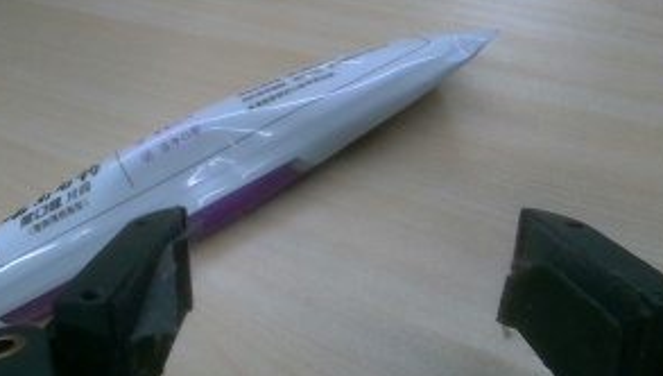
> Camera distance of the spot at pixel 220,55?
21.4cm
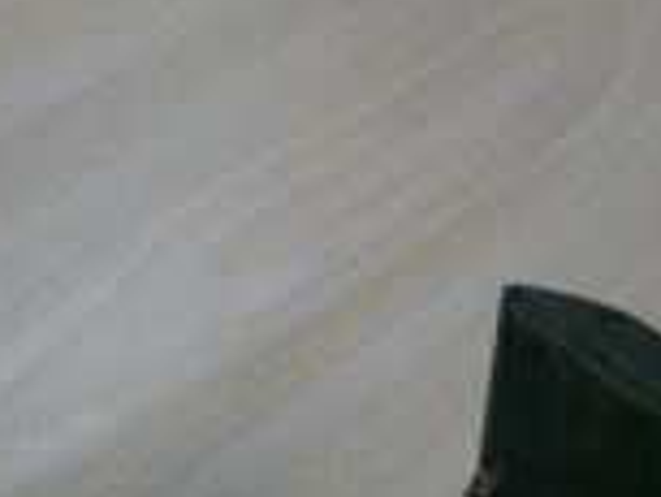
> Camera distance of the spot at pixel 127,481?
12.7cm
